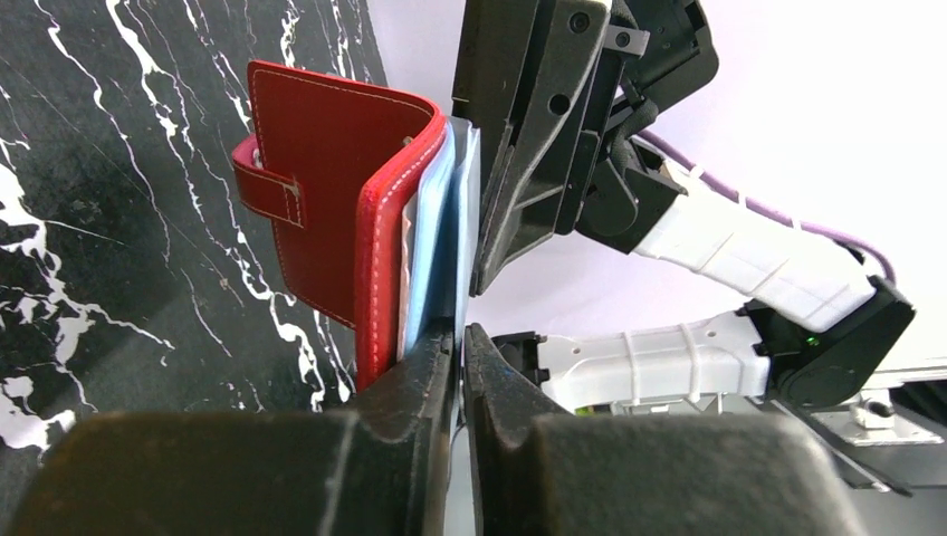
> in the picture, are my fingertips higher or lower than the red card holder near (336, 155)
lower
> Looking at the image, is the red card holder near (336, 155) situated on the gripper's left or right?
left
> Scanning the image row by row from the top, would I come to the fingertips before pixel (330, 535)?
yes
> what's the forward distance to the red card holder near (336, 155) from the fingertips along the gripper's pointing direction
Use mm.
49 mm
